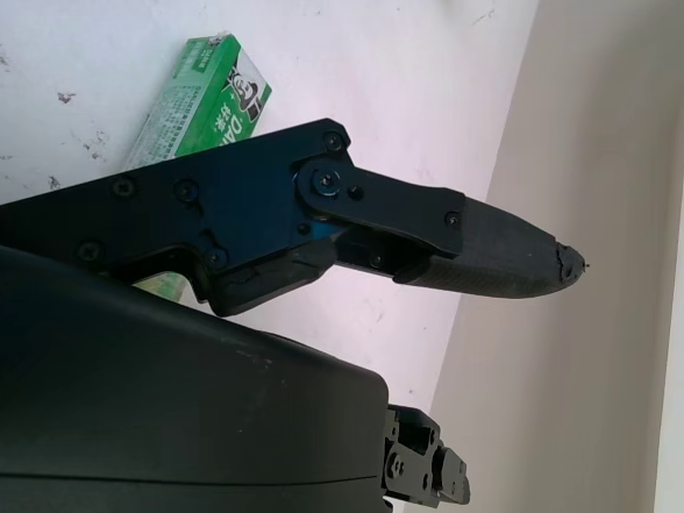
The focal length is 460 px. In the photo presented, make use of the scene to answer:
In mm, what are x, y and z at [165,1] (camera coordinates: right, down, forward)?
(-74, -107, 194)

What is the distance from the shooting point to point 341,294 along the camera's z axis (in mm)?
353

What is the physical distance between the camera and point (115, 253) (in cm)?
7.1

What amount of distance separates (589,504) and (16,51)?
73.1cm

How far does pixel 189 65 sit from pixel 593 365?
0.64 metres

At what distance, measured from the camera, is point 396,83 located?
371mm

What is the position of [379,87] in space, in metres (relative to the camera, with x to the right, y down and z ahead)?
(0.029, -0.129, 0.350)

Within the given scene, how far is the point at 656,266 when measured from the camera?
0.64 m

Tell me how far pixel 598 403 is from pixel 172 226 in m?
0.69

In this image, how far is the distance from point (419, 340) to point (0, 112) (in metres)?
0.43

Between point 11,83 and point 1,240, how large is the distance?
0.12 meters

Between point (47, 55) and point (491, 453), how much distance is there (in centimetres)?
65.0

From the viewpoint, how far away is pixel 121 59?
18.2 cm

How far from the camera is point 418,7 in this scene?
1.246 feet

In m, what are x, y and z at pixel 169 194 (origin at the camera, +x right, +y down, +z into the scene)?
(-0.028, -0.010, 0.075)

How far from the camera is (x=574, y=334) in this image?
2.086 feet

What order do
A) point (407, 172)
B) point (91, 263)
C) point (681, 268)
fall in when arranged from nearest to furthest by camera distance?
point (91, 263) < point (407, 172) < point (681, 268)

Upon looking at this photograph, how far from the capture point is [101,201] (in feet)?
0.23

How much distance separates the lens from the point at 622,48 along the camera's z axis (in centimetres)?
72.4

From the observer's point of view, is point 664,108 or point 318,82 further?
point 664,108

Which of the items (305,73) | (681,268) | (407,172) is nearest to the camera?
(305,73)

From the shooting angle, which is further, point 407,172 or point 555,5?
point 555,5

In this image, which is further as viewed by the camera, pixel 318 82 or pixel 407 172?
pixel 407 172
